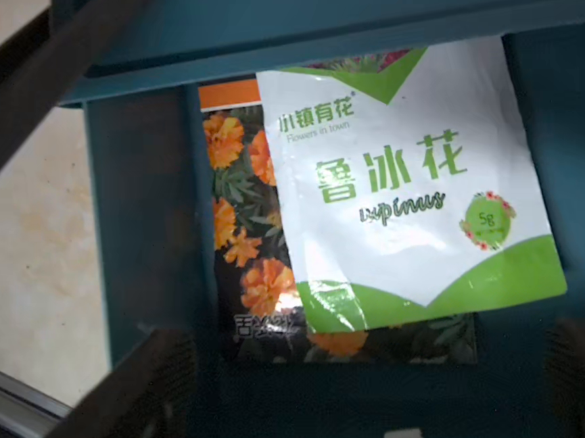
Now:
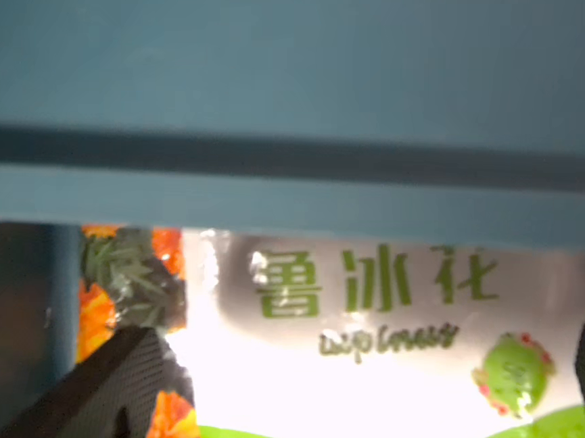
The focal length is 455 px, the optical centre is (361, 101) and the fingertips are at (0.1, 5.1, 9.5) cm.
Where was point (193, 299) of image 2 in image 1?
[281, 197]
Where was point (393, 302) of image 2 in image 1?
[399, 182]
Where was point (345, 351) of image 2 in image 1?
[376, 218]
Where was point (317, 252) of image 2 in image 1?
[349, 157]
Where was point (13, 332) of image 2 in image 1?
[176, 236]
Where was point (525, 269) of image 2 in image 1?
[479, 146]
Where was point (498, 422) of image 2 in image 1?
[482, 254]
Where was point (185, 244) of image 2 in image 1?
[272, 163]
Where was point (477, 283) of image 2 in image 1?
[451, 162]
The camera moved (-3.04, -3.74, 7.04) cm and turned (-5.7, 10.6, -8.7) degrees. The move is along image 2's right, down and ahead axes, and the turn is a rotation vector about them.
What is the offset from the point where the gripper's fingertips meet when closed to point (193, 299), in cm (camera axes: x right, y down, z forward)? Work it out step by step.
Match in image 1: (281, 197)
Lens distortion: small
With the camera's turn undone = (281, 197) rotated by (5.7, -10.6, 8.7) degrees = (181, 134)
Disparity in y = 134 − 299 = -165 px
Pixels from centre = 134 − 101 = 33 px
Depth = (focal length × move down − pixels from centre × move ahead) ÷ disparity = (455 × (-3.74) − 33 × 7.04) ÷ (-165) = (-1701.7 − 232.32) ÷ (-165) = -1934.02 ÷ (-165) = 11.7 cm
Right of the camera ≈ -4.3 cm
Down from the camera ≈ 4.8 cm
Offset = (right, down, depth) − fingertips = (-4.3, 4.8, 11.7) − (0.1, 5.1, 9.5) = (-4.4, -0.3, 2.2) cm
Between the fingers? no
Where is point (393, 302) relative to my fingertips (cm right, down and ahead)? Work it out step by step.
Match in image 1: (399, 182)
Lens distortion: small
With the camera's turn undone = (399, 182) rotated by (5.7, -10.6, 8.7) degrees = (306, 135)
Disparity in y = 135 − 302 = -167 px
Pixels from centre = 135 − 101 = 34 px
Depth = (focal length × move down − pixels from centre × move ahead) ÷ disparity = (455 × (-3.74) − 34 × 7.04) ÷ (-167) = (-1701.7 − 239.36) ÷ (-167) = -1941.06 ÷ (-167) = 11.6 cm
Right of the camera ≈ 0.8 cm
Down from the camera ≈ 4.8 cm
Offset = (right, down, depth) − fingertips = (0.8, 4.8, 11.6) − (0.1, 5.1, 9.5) = (0.7, -0.3, 2.1) cm
Between the fingers? no
